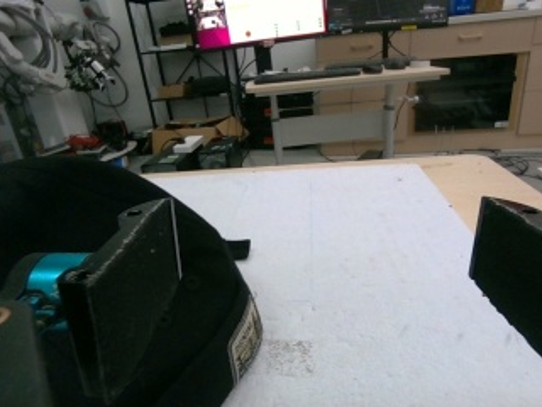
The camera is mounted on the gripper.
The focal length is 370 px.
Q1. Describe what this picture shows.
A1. A gripper's two dark fingers are open above a white-covered table, with a cap at the left finger and a cluttered lab with a desk and screens in the background.

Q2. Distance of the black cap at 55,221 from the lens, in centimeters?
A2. About 16 cm.

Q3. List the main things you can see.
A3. I can see a cap, two gripper fingers, a table with a white covering, a desk with monitors and a keyboard, a shelf, cardboard, cabinets and a robot arm.

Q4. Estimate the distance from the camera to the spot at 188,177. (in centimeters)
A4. About 47 cm.

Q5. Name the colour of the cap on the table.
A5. The cap is black.

